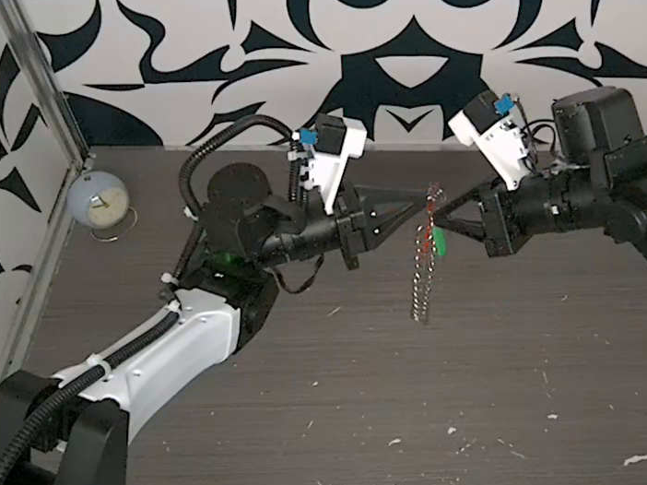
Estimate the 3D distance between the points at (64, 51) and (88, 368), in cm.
80.0
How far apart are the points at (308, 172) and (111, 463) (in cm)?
32.5
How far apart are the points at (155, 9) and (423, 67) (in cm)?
43.2
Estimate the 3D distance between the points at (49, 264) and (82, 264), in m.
0.083
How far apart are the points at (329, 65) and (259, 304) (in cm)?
59.6
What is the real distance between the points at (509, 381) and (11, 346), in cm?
73.9
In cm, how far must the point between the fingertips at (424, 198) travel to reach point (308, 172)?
13.0
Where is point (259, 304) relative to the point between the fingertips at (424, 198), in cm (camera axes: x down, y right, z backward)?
10.3, -16.2, 7.5
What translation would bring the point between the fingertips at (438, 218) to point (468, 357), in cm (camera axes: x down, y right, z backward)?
19.5, 6.3, -24.3
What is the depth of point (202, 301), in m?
0.627
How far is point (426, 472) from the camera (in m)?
0.881
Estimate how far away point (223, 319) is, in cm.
61.7
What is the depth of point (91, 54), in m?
1.135
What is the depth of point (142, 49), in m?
1.134
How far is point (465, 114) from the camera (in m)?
0.665
